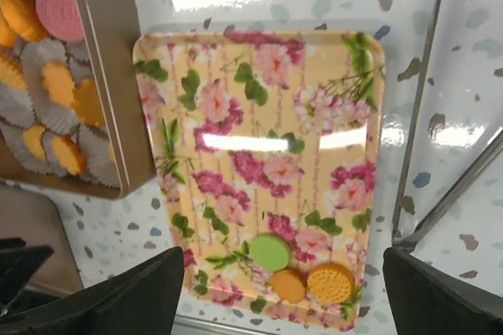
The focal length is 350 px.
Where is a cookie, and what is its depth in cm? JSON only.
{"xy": [330, 283], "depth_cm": 35.4}
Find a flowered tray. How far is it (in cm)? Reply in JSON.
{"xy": [262, 120], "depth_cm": 30.2}
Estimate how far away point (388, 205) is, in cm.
31.0
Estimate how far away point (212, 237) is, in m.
0.389
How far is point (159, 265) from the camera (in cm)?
12.1
